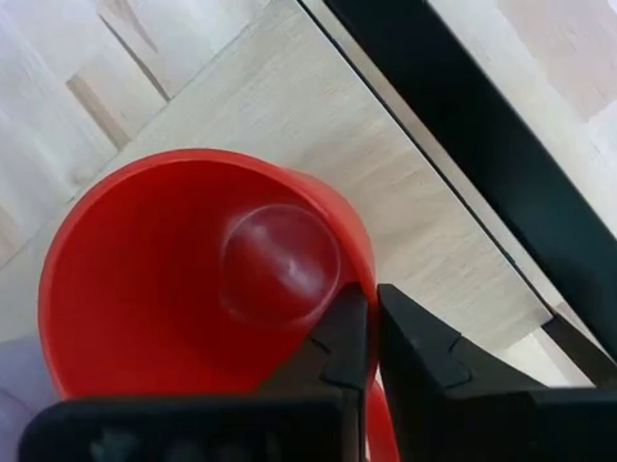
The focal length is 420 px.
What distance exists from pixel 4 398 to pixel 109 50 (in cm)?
19.6

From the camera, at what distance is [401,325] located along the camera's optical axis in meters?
0.081

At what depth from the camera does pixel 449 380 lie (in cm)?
6.1

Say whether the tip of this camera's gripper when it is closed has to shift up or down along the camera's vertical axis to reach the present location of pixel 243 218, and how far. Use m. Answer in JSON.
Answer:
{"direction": "up", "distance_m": 0.023}

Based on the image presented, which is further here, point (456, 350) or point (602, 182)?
point (602, 182)

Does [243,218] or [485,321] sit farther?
[485,321]

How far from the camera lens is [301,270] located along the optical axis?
0.171m

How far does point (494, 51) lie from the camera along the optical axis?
218 mm

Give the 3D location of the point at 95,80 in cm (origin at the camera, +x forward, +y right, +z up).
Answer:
(26.1, -12.8, 9.1)

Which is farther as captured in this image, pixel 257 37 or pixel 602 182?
pixel 602 182

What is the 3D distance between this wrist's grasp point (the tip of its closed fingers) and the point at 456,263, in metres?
0.102

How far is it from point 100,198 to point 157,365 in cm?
5.9

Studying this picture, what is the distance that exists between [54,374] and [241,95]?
0.456 ft

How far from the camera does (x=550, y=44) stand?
212mm

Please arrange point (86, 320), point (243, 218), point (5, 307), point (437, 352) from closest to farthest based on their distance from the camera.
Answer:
point (437, 352) < point (86, 320) < point (243, 218) < point (5, 307)

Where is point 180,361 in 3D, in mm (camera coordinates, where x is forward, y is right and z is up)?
(146, -43, -44)

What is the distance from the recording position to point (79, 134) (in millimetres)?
269

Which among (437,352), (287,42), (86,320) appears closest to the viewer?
(437,352)

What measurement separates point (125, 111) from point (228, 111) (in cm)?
9.3

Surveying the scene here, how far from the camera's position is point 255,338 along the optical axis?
0.167m

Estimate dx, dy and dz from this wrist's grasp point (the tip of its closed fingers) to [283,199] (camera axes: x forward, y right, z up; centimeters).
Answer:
(5.8, -2.8, 3.1)

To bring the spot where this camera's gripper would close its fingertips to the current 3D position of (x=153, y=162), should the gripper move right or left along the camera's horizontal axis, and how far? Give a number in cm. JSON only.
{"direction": "left", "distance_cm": 5.7}

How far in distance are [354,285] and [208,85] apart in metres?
0.142

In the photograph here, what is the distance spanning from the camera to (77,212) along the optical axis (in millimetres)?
112

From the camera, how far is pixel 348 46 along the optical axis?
0.191 meters

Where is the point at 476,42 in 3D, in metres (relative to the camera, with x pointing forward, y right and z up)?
(0.219, 0.091, 0.102)
